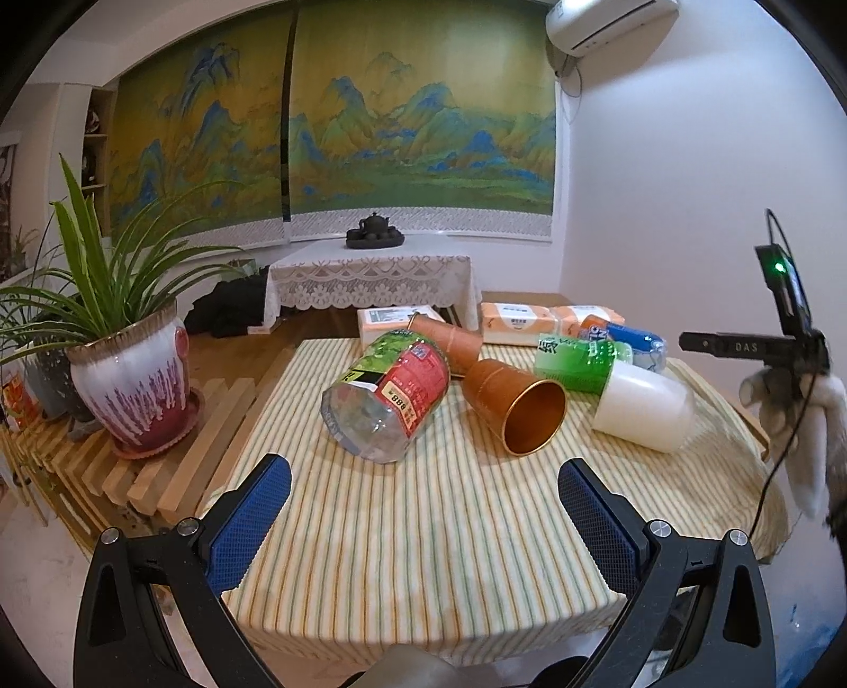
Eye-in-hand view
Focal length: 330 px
### With left and right reversed by mistake, which of the copper cup at x=501, y=388 or the potted plant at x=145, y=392 would be picked as 'the one on the left'?
the copper cup

### From the camera's angle, does the copper cup at x=501, y=388 head right if it's pushed away from the potted plant?
yes

